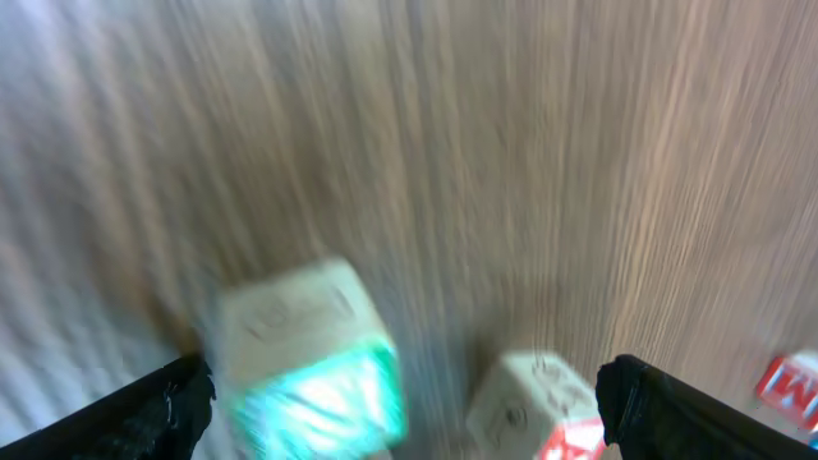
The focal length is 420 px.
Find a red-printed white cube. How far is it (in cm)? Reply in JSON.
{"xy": [531, 409], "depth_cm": 12.0}
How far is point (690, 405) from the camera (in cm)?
6.9
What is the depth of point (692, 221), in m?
0.151
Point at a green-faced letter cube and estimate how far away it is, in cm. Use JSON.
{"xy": [308, 364], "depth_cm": 7.3}
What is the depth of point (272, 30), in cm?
7.5
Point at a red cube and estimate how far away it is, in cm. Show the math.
Pixel: (793, 385)
Opposite edges: (787, 354), (787, 418)
Size in the image = 418 − 354 = 64 px
Physical size ≈ 3.7 cm
Distance = focal length × physical size ÷ size in the image = 420 × 3.7 ÷ 64 = 24.3 cm
